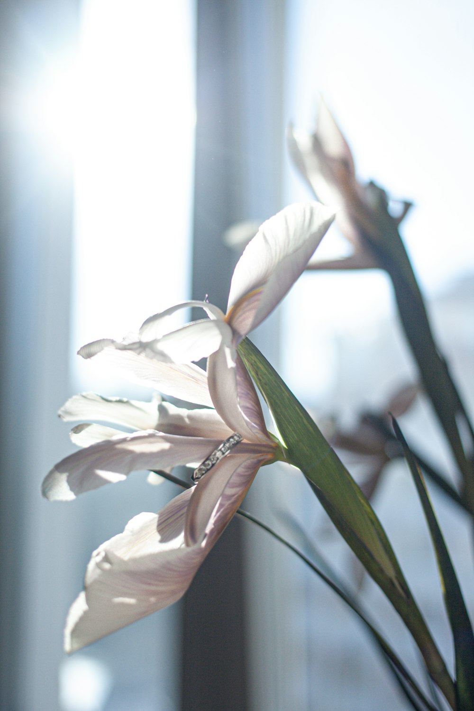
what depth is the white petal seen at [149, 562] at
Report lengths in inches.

6.2 in.

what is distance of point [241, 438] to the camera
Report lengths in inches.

6.7 in.

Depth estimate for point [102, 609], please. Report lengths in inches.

6.2 in.

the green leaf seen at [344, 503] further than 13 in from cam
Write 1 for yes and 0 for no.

0

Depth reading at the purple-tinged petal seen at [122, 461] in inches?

6.5 in.

